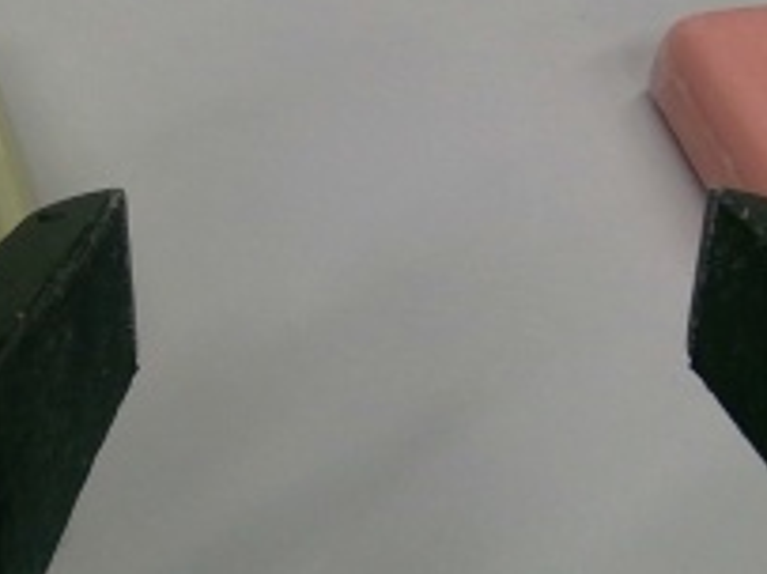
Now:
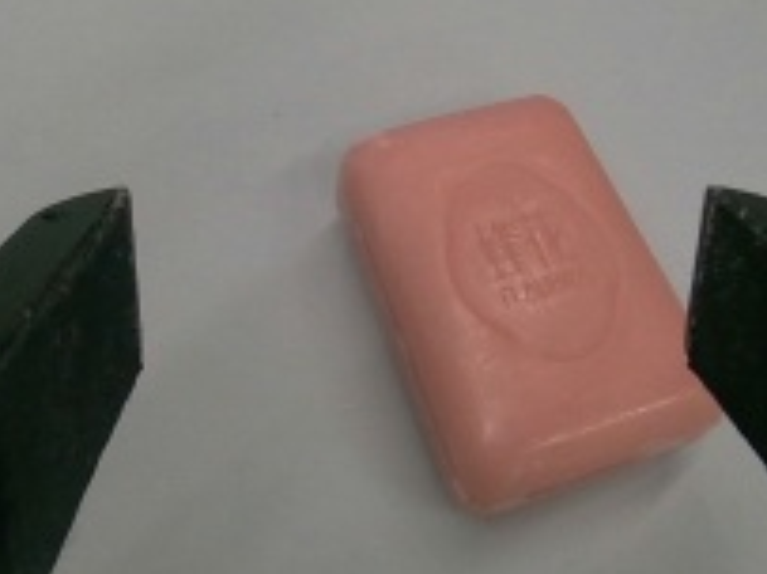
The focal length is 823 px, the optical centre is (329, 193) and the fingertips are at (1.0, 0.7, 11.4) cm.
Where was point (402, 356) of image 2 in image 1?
[727, 168]
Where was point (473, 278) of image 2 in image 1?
out of view
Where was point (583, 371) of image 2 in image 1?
out of view
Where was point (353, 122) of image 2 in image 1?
[666, 12]
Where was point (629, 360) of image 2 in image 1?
out of view
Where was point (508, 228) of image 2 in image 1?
out of view
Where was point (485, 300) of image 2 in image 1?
out of view
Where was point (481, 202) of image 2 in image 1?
out of view
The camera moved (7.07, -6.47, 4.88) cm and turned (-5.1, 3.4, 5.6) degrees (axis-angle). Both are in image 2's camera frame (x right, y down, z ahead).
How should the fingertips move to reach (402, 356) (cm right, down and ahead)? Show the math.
In image 1: (727, 168)
Lens distortion: small
Without the rotation = (727, 168) rotated by (5.1, -3.4, -5.6) degrees = (664, 60)
Disparity in y = 60 - 356 = -296 px
Pixels from centre = 60 - 193 = -133 px
Depth = (focal length * move down - pixels from centre * move ahead) / disparity = (823 * (-6.47) - (-133) * 4.88) / (-296) = (-5324.81 - (-649.04)) / (-296) = -4675.77 / (-296) = 15.8 cm
Right of the camera = (x - centre x) * depth / focal length = (402 - 329) * 15.8 / 823 = 1.4 cm
Down from the camera = (y - centre y) * depth / focal length = (356 - 193) * 15.8 / 823 = 3.1 cm
From the fingertips = (right, down, depth) - fingertips = (1.4, 3.1, 15.8) - (1.0, 0.7, 11.4) = (0.4, 2.4, 4.4) cm
Between the fingers? no
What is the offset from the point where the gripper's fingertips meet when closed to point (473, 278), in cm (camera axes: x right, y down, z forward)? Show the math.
In image 1: out of view, so can't triangulate
Estimated depth ~ 15.4 cm
Right of the camera = (x - centre x) * depth / focal length = (473 - 329) * 15.4 / 823 = 2.7 cm
Down from the camera = (y - centre y) * depth / focal length = (278 - 193) * 15.4 / 823 = 1.6 cm
From the fingertips = (right, down, depth) - fingertips = (2.7, 1.6, 15.4) - (1.0, 0.7, 11.4) = (1.7, 0.9, 4.0) cm
Between the fingers? no
